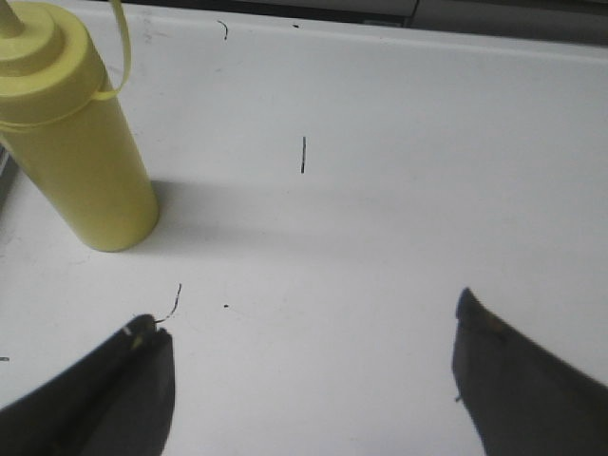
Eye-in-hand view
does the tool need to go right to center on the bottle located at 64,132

No

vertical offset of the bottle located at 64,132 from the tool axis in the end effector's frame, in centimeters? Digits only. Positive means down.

-2.9

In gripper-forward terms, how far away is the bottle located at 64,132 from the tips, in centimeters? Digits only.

13.0

